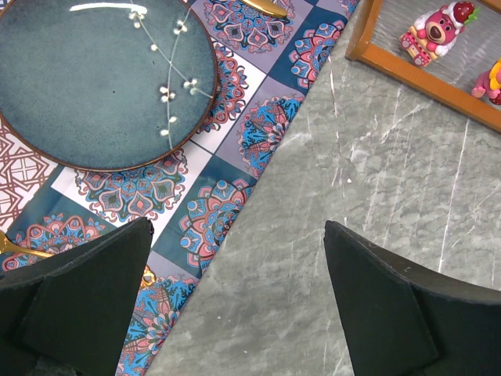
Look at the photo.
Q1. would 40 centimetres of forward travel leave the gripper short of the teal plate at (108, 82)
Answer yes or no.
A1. no

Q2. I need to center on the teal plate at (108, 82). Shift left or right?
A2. left

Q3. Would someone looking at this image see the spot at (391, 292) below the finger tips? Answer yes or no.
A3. yes

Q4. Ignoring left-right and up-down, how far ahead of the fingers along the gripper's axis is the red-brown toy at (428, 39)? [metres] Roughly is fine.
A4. 0.28 metres

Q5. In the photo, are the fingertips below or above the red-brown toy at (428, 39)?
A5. below

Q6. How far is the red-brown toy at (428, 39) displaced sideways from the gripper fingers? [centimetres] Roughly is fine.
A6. 21 centimetres right

